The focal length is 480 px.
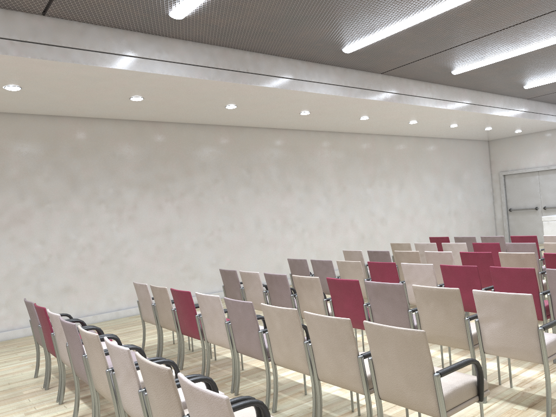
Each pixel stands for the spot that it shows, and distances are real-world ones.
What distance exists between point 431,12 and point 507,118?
6.85 m

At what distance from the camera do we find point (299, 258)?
10971 millimetres

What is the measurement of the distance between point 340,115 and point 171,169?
356cm

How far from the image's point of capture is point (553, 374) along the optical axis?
13.8 ft

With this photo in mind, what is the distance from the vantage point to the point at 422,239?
1376 cm

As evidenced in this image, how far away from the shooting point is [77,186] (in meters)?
8.13

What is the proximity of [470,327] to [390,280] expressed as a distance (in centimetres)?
215

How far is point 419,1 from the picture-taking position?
5783 millimetres

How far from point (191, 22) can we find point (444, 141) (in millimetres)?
10734

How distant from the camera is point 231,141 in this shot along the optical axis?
10.0 meters

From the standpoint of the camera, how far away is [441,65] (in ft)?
28.1

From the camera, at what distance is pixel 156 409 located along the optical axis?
255 centimetres

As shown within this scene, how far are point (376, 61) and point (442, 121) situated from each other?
4.31 m

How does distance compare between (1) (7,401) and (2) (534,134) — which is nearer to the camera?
(1) (7,401)

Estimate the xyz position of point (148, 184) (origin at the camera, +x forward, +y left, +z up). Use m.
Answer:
(8.89, 2.39, 0.45)

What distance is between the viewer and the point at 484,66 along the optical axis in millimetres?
8868

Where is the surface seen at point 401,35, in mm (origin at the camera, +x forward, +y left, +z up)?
(6878, -1765, 2484)

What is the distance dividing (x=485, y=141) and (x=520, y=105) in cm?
426

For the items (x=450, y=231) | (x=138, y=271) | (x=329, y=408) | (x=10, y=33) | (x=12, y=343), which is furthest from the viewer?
(x=450, y=231)

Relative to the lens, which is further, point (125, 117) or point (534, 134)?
point (534, 134)

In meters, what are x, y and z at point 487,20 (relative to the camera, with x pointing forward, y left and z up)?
(6.60, -2.87, 2.58)

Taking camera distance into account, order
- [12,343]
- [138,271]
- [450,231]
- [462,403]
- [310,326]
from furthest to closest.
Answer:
1. [450,231]
2. [138,271]
3. [12,343]
4. [310,326]
5. [462,403]

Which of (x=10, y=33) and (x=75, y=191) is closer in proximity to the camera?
(x=10, y=33)
